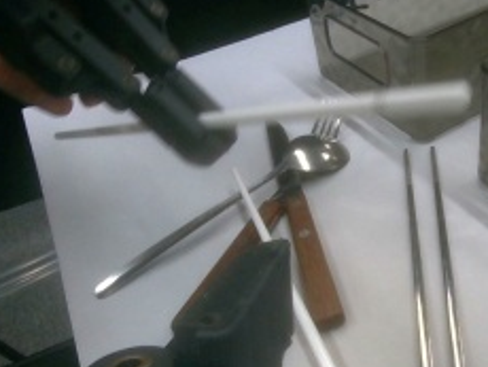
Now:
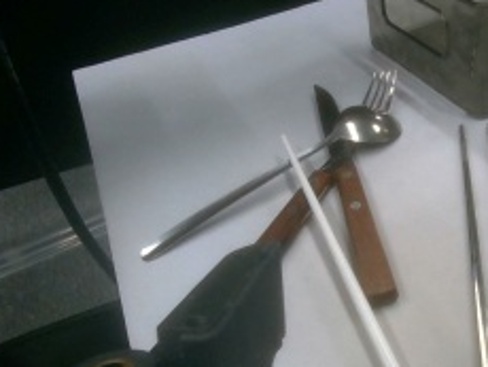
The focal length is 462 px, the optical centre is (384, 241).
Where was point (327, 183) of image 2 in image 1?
[278, 212]
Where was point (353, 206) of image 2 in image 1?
[302, 234]
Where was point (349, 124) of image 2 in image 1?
[298, 153]
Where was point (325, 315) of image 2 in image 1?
hidden
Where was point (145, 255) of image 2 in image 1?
[99, 292]
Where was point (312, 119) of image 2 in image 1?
[263, 151]
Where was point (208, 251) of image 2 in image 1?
[161, 285]
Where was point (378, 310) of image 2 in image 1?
[326, 334]
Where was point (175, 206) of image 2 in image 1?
[127, 242]
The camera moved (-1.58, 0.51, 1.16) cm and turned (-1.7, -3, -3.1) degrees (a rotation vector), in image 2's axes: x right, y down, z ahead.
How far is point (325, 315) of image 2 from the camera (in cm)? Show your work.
In image 1: hidden, so can't triangulate
Depth by eye ≈ 21.8 cm
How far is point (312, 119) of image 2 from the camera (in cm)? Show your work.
In image 1: (263, 151)
Lens distortion: small
Without the rotation = (263, 151) rotated by (1.7, 3, 3.1) degrees = (293, 132)
Shift in x = 293 - 312 = -19 px
Pixels from centre = 293 - 384 = -91 px
Depth = (focal length · move right - pixels from centre · move ahead) / shift = (462 · (-1.58) - (-91) · 1.16) / (-19) = (-729.96 - (-105.56)) / (-19) = -624.4 / (-19) = 32.9 cm
